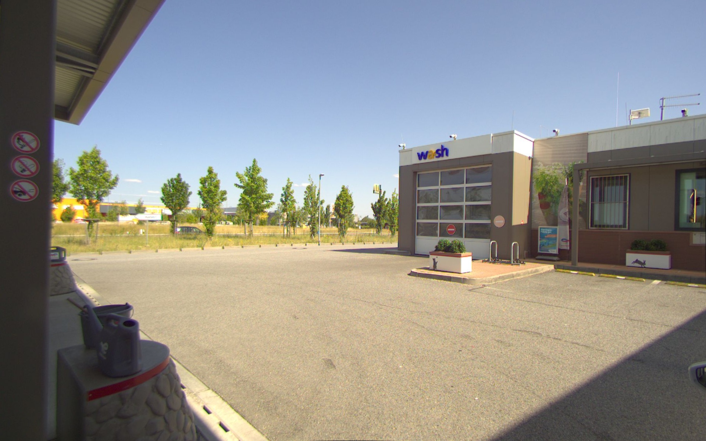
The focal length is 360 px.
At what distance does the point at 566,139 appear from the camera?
1293cm

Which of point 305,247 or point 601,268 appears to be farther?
point 305,247

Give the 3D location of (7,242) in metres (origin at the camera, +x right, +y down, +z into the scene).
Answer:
(-1.57, 0.08, 1.63)

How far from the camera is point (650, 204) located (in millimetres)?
11184

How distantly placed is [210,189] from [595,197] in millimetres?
22604

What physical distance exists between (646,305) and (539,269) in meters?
4.13

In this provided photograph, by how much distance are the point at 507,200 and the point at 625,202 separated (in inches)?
137

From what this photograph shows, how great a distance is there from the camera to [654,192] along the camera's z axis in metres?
11.2

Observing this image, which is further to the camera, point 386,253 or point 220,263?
point 386,253

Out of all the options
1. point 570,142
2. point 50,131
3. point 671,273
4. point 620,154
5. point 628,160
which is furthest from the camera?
point 570,142

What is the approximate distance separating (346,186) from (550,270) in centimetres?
3383

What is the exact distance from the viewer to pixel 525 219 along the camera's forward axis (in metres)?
13.8

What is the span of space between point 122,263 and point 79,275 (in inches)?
92.1

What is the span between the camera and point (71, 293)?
23.1ft

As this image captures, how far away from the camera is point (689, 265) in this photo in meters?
10.6

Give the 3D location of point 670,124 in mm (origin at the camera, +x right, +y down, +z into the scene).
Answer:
(9513, -2856, 10932)

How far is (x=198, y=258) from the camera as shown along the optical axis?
13.3 metres

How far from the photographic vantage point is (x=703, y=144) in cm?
1041

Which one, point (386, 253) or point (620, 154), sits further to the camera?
point (386, 253)

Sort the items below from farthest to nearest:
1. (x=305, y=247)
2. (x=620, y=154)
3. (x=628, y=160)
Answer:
(x=305, y=247), (x=620, y=154), (x=628, y=160)

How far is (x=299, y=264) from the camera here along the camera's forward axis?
1153 cm

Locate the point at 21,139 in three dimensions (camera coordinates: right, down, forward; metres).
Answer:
(-1.54, -0.37, 1.66)

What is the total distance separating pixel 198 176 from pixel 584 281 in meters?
24.6
